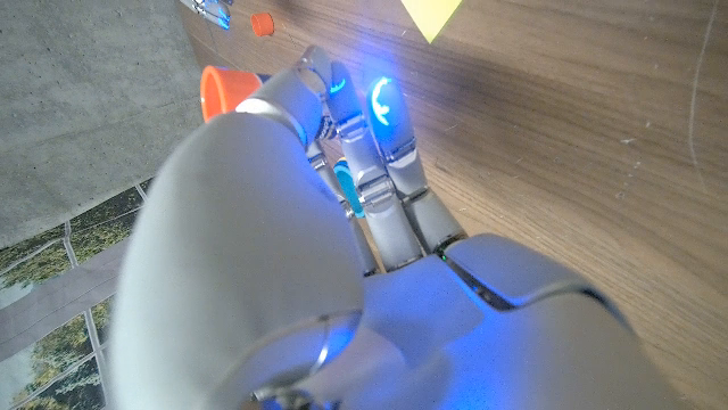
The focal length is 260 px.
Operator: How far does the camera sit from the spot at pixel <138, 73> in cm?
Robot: approx. 75.0 centimetres
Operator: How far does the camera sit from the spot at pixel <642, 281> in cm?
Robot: approx. 19.4 centimetres
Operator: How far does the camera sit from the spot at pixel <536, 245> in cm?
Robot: approx. 24.3 centimetres
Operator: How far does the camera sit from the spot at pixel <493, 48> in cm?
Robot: approx. 19.8 centimetres
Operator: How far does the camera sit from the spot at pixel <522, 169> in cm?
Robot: approx. 22.2 centimetres
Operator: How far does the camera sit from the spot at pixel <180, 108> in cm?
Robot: approx. 86.2 centimetres
